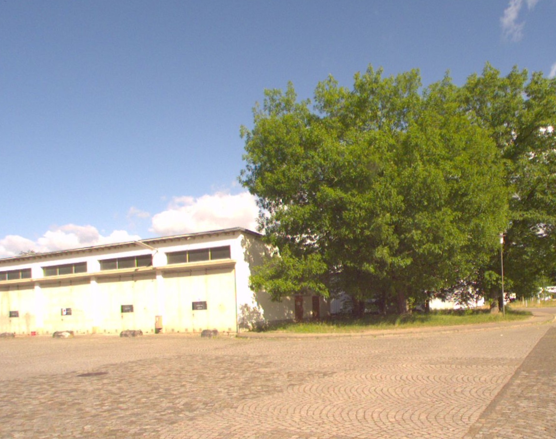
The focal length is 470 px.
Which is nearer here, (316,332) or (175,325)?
(316,332)

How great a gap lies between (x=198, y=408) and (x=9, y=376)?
27.0ft

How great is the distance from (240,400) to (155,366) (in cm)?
631

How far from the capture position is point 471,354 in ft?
36.8

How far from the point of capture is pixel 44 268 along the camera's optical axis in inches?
1433

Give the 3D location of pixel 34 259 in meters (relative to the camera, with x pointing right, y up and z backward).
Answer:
(-16.62, -3.02, -36.51)

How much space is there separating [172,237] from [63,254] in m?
9.90

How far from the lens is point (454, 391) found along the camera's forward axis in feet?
22.2

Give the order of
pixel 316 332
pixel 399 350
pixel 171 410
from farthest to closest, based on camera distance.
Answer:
1. pixel 316 332
2. pixel 399 350
3. pixel 171 410

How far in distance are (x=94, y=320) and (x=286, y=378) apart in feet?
85.6

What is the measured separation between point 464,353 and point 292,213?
41.3 feet

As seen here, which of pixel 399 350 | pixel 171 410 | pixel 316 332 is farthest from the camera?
pixel 316 332

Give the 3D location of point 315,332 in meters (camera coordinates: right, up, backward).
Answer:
(1.91, -5.53, -22.75)

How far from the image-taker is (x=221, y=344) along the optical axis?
20208mm

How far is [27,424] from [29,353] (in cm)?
1679

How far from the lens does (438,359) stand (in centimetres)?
1080

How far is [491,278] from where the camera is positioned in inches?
1242

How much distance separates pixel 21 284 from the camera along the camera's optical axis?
3713 centimetres

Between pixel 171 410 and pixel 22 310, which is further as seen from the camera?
pixel 22 310

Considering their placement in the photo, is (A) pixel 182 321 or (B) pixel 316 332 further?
(A) pixel 182 321

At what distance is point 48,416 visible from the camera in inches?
286

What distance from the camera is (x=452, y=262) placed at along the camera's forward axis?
72.0ft

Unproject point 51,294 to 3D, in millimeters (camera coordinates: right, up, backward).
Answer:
(-15284, -5382, -35368)
